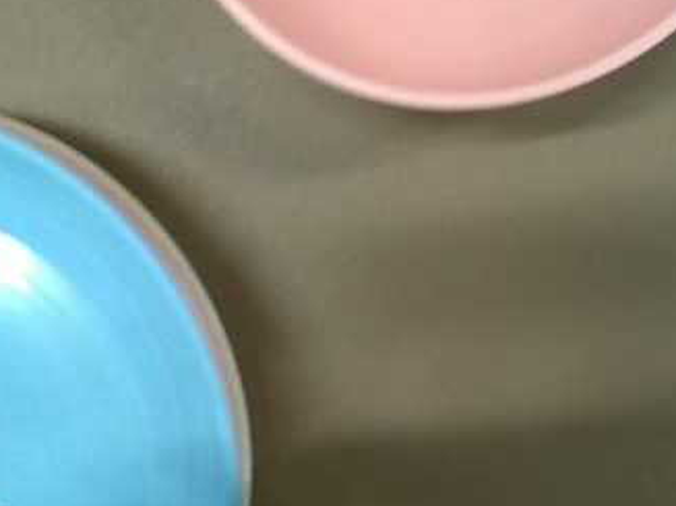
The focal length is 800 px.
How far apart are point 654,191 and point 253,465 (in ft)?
0.459

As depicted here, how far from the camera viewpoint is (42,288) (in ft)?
0.745

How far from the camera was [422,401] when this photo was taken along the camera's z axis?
23.6cm

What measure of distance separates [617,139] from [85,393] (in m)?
0.166

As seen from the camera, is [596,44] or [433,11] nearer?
[596,44]

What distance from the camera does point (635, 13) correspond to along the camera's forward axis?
0.180 meters

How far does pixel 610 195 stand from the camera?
227 mm

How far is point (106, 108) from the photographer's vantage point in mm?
234

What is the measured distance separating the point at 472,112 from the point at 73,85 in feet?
0.385

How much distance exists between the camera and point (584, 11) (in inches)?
7.70

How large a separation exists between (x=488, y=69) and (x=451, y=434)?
10.6cm

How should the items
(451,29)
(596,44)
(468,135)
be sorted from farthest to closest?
(468,135), (451,29), (596,44)

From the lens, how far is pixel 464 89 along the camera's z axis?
181 millimetres

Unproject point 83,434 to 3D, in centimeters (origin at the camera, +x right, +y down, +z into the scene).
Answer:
(-7.4, 5.3, 22.8)

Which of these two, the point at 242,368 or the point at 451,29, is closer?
the point at 451,29

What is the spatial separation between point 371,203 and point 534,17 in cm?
6.6

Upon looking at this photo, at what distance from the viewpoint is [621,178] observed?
22.7 centimetres

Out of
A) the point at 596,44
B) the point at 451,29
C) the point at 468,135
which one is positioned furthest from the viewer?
the point at 468,135

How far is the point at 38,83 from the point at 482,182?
13.5 centimetres

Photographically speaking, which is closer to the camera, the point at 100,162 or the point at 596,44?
the point at 596,44

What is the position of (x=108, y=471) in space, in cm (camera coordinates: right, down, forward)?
(-6.7, 6.4, 22.8)

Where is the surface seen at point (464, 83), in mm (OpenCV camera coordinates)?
(29, -39, 187)

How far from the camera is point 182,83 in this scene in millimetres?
232
